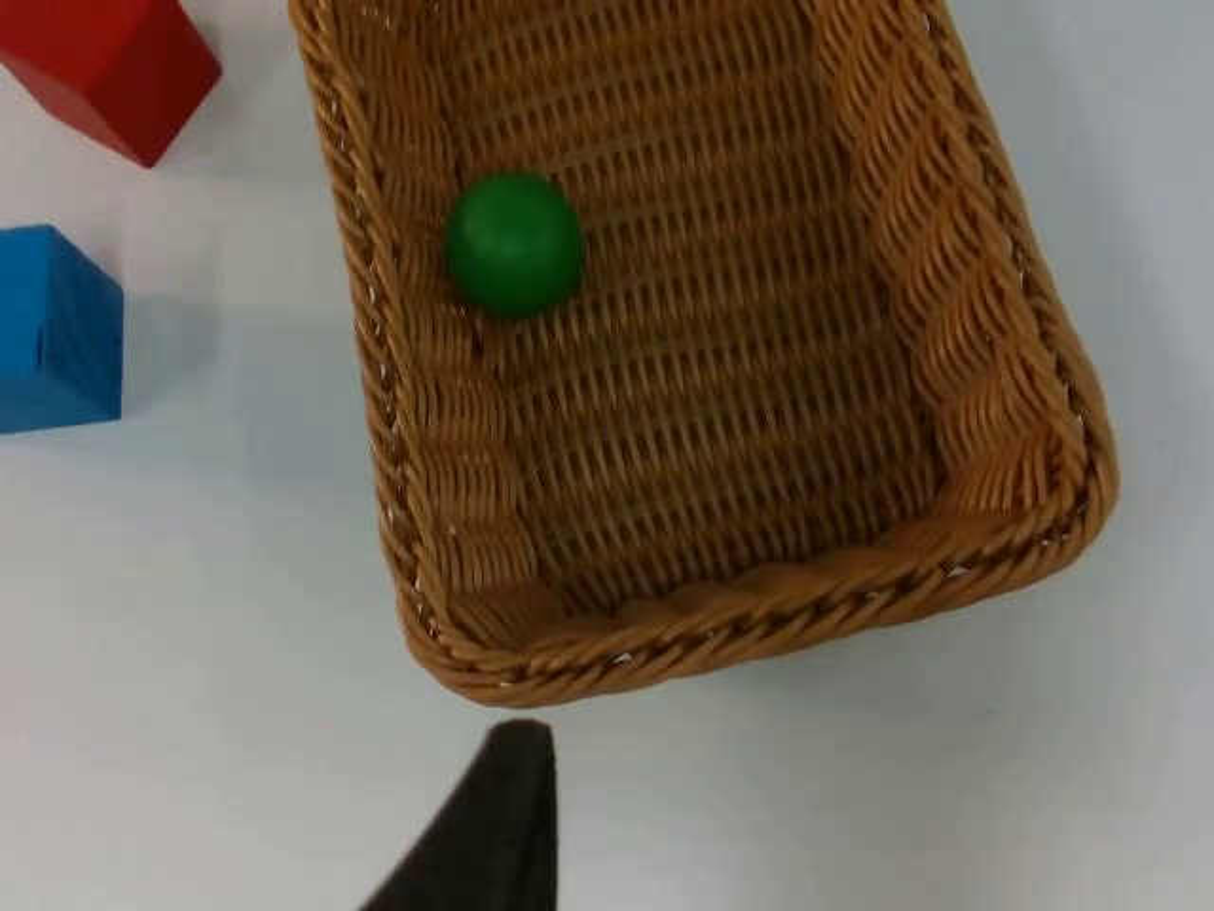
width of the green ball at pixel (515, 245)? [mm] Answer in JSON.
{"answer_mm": 43}

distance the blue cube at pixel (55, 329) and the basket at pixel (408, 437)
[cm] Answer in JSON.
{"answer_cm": 13.0}

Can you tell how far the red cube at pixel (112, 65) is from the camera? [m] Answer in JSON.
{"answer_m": 0.380}

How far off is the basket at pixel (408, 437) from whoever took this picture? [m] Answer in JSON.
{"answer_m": 0.316}

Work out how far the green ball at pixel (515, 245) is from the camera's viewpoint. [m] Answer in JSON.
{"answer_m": 0.346}

